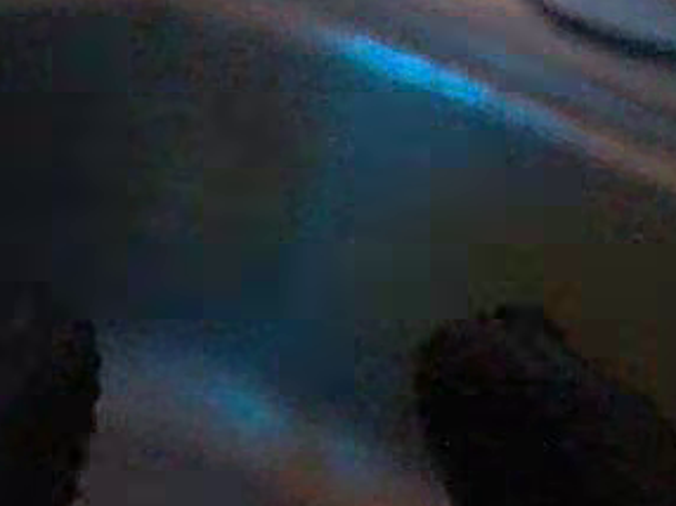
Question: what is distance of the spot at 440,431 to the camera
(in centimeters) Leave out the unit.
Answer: 10.1

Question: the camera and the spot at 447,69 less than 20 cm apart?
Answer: No

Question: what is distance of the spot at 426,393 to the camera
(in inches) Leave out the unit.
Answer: 4.1

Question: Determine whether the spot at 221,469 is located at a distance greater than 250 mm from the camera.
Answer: Yes

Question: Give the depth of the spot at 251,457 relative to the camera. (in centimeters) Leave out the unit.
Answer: 35.9

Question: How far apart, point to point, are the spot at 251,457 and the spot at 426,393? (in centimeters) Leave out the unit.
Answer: 26.7

